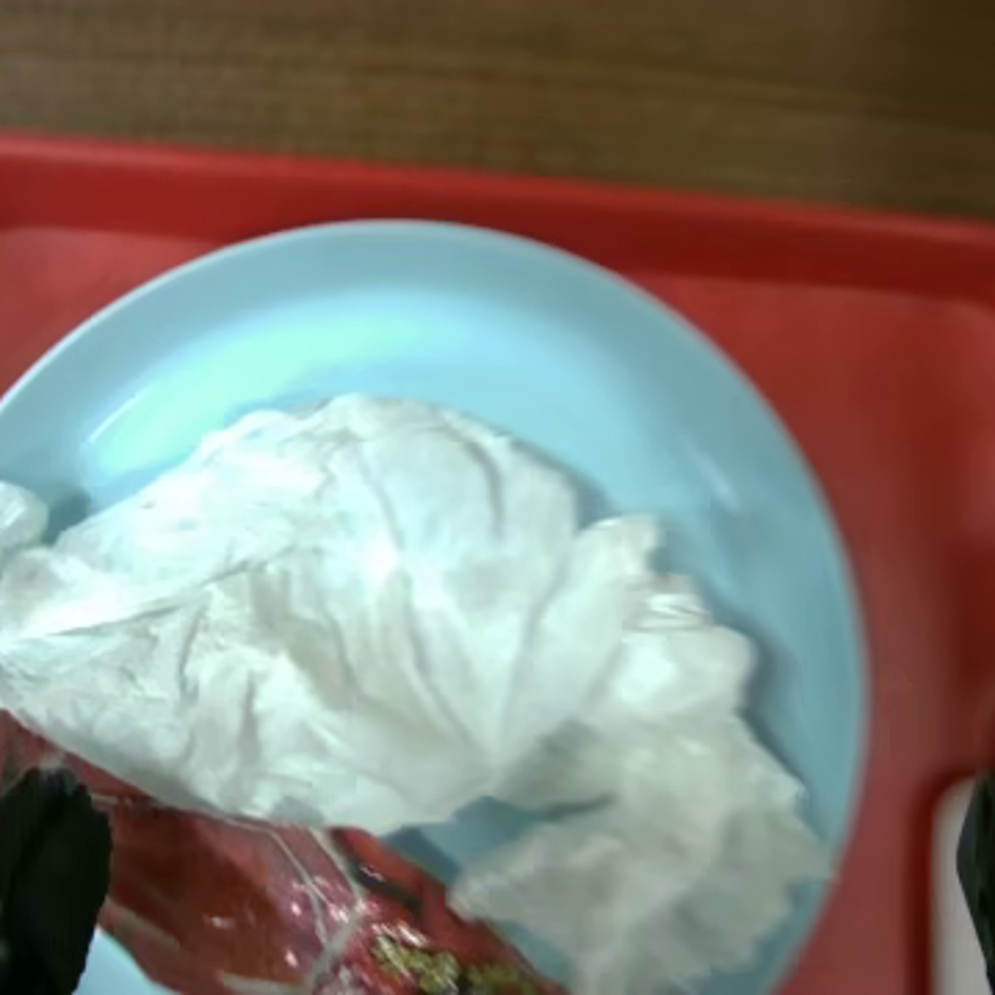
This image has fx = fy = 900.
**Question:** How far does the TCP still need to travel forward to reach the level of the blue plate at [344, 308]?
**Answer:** 0.119 m or so.

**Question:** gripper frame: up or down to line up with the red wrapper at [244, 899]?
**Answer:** The gripper should go down.

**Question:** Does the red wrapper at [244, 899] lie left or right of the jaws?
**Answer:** Should be left.

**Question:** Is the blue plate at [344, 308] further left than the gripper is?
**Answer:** Yes.

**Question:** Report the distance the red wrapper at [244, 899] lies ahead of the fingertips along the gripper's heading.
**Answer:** Roughly 0.043 m ahead of the tips.

